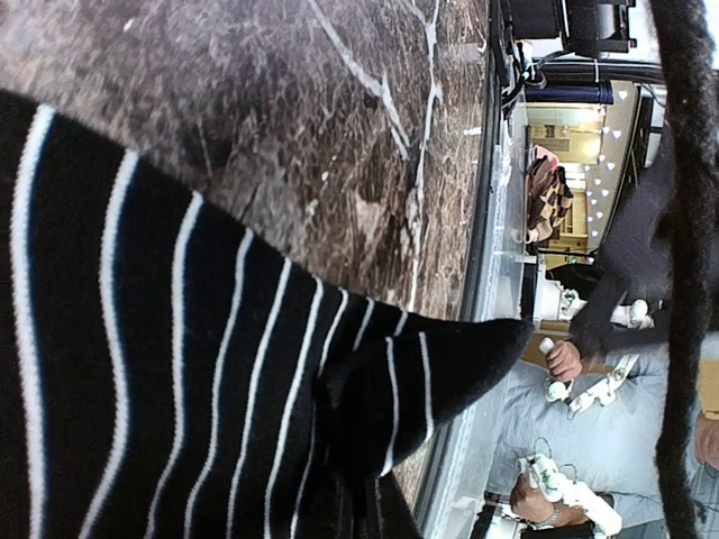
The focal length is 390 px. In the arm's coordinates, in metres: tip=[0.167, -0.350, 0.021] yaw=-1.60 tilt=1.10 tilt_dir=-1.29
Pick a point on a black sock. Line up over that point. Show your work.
Black sock: pixel (169, 371)
Spot straight below the gripper: (335, 465)
Gap right in the picture ≈ -0.045 m
Gap up in the picture ≈ 0.044 m
Picture right, in the arm's axes = (cos(yaw), sin(yaw)) = (cos(-1.60), sin(-1.60)) = (-0.029, -1.000)
Picture up, in the arm's axes = (-sin(yaw), cos(yaw)) = (1.000, -0.029)
Move = gap right × picture right + gap up × picture up = -0.045 × (-0.029, -1.000) + 0.044 × (1.000, -0.029) = (0.045, 0.044) m
New position = tip + move = (0.167, -0.350) + (0.045, 0.044) = (0.212, -0.306) m
Length of the move = √(0.045² + 0.044²) = 0.063 m
Lined up to begin with (within 0.02 m)? 0.063 ≥ 0.02, so no
